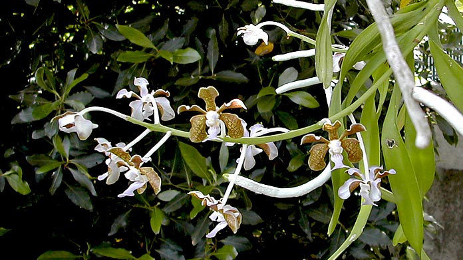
Find the distance between the green strap leaf located at <402, 176> and the spot at <371, 194>.
Answer:
39 millimeters
camera to the green strap leaf located at <402, 176> distance pls
Answer:
594 millimeters
What's the depth of the white orchid flower located at <148, 101> in this frame?
Answer:
636 millimeters
